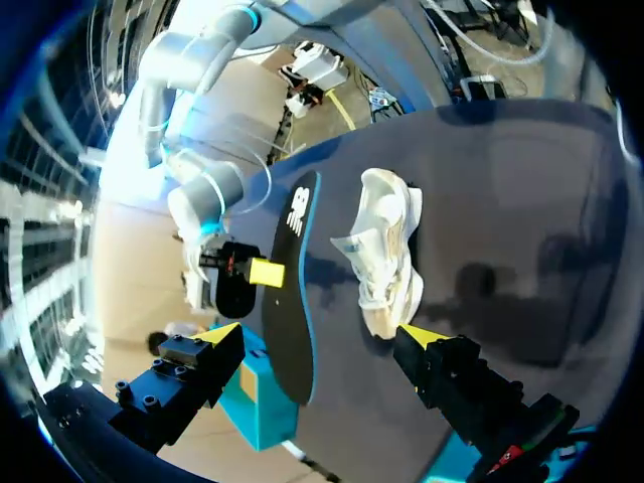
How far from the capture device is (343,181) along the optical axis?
0.518m

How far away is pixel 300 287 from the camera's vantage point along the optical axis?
0.630ft

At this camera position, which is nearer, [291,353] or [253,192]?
[291,353]

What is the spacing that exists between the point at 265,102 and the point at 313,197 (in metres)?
2.758

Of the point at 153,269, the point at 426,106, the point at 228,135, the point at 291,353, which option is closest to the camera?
the point at 291,353

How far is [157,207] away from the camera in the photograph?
1681mm

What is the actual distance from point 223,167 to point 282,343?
36.9 centimetres

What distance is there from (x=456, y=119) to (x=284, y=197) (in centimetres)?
56.3

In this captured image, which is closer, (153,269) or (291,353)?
(291,353)

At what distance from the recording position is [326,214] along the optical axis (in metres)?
0.539

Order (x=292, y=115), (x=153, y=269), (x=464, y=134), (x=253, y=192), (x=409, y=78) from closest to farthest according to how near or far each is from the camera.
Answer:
(x=464, y=134)
(x=409, y=78)
(x=253, y=192)
(x=153, y=269)
(x=292, y=115)

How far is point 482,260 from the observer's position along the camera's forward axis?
0.887 feet

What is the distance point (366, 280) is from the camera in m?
0.318

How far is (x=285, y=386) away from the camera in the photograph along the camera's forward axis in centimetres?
20.4

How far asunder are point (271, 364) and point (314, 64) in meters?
2.415

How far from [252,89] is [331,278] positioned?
8.853ft

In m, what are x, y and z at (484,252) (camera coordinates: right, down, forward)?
(0.266, 0.009, 0.270)

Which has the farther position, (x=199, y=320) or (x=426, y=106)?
(x=199, y=320)

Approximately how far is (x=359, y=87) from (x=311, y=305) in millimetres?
2091

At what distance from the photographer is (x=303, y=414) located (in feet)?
1.531

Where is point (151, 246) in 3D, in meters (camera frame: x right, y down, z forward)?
(-1.734, -0.006, 1.683)

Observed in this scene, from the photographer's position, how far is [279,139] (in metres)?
2.432

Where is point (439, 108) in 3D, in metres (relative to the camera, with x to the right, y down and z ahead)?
(0.268, -0.312, 0.348)
